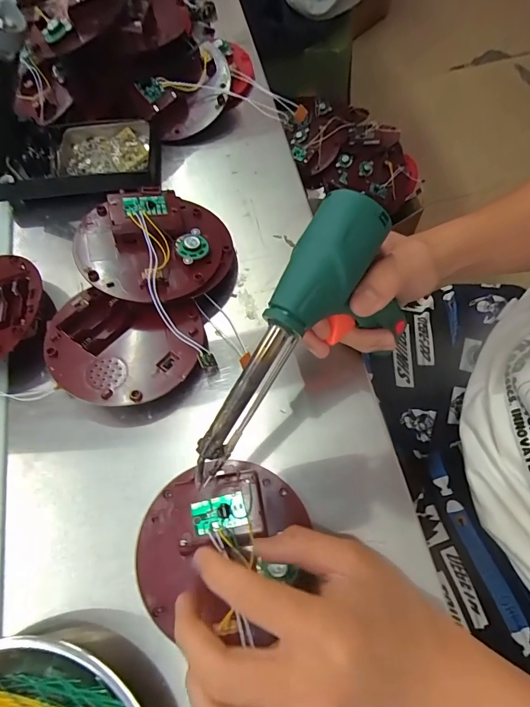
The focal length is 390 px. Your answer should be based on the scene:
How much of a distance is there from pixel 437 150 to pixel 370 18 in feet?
1.921

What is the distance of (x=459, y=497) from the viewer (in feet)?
1.350

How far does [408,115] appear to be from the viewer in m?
1.673

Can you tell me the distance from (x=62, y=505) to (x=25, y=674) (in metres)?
0.103

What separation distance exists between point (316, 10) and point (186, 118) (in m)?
0.657

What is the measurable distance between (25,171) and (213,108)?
210 millimetres

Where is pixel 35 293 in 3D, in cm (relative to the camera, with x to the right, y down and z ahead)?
(-19.5, -4.9, 32.8)

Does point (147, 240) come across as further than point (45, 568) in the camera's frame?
Yes

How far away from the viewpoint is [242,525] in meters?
0.250

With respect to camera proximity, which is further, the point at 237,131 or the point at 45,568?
the point at 237,131

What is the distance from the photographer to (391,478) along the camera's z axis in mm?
576

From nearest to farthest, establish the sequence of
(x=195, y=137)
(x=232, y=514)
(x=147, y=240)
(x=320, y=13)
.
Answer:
(x=232, y=514) → (x=147, y=240) → (x=195, y=137) → (x=320, y=13)

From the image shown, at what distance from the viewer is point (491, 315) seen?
0.463 meters

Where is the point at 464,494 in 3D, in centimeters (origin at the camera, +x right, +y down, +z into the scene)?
(21.1, 15.2, 40.8)

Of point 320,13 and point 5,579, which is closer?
point 5,579

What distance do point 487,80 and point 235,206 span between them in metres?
1.785

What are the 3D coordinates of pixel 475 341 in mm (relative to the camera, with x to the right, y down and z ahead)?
(240, -12, 451)

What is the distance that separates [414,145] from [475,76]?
0.961 ft

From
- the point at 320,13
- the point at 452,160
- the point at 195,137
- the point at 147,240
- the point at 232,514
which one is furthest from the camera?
the point at 452,160

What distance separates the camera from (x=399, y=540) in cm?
53.3

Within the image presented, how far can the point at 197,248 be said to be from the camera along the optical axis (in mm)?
334

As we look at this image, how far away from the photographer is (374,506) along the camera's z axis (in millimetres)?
565

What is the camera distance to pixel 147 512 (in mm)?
272
